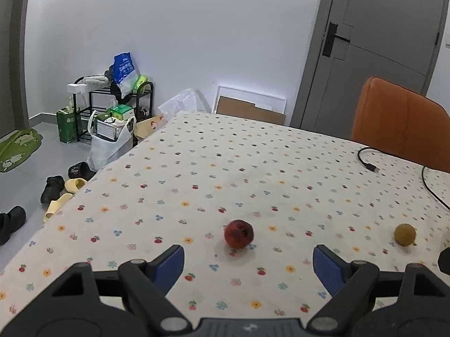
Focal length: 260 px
Q: Answer right or left: where is the loaded rack at [114, 109] relative to the red fruit at [239, 234] in the photo?
A: left
Q: Is the red fruit at [239, 234] small enough across to fit between gripper fingers set to 5 centimetres? Yes or no?
A: Yes
Q: If the red fruit at [239, 234] is your reference, is the loaded rack at [114, 109] up or down in this image?
A: up
